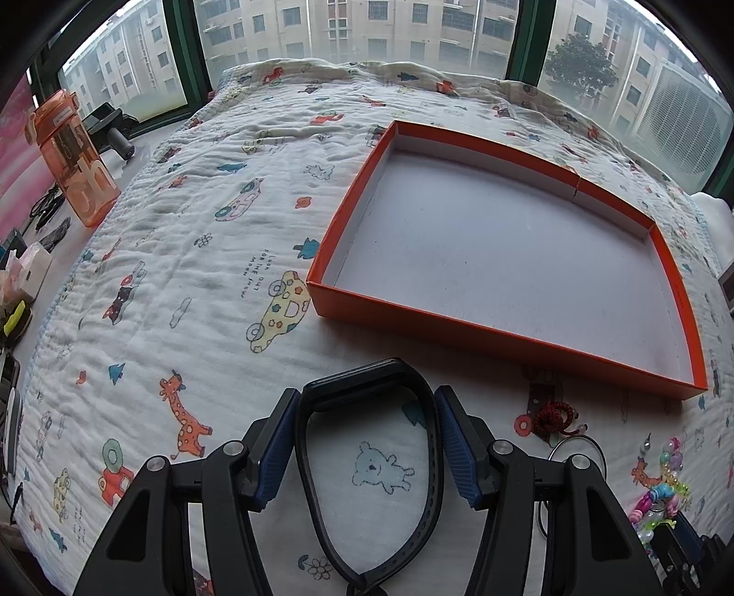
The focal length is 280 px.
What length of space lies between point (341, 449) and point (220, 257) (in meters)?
0.142

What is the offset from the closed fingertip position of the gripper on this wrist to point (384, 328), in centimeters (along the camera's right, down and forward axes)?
(0.8, -3.0, 0.5)

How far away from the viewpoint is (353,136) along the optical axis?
23.9 cm

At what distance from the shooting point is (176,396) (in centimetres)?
12.3

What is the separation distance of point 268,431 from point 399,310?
6.9 cm

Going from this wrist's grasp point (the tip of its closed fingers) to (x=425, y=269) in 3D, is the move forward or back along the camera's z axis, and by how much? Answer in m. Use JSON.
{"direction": "forward", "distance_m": 0.030}

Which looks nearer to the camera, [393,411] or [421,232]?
[393,411]

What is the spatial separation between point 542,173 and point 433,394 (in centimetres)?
22.9

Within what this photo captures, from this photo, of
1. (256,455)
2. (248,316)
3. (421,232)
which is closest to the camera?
(256,455)

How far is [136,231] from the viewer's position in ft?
0.617

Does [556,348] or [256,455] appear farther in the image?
[556,348]

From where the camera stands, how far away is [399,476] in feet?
0.357

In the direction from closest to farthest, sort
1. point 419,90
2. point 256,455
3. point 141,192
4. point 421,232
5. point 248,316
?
point 256,455, point 248,316, point 421,232, point 141,192, point 419,90

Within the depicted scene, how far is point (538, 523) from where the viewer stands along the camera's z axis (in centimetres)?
9.2

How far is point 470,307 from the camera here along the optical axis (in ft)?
0.487

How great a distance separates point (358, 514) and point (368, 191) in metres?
0.190

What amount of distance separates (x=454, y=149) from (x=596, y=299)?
17.3cm

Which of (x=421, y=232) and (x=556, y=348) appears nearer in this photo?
(x=556, y=348)

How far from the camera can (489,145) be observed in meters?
0.198

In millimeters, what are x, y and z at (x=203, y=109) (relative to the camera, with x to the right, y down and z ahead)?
(-252, -322, 287)

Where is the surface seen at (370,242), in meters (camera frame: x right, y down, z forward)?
(0.002, -0.047, 0.170)

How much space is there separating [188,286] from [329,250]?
0.101 meters

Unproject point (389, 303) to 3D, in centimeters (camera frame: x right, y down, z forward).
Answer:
(0.9, -0.6, 11.4)

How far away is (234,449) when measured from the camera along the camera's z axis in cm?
7.3

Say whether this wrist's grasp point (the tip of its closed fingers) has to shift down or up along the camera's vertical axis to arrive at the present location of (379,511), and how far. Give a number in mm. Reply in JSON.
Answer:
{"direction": "down", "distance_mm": 48}

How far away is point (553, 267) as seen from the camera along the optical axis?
16.3cm

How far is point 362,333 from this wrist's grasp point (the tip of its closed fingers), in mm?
30
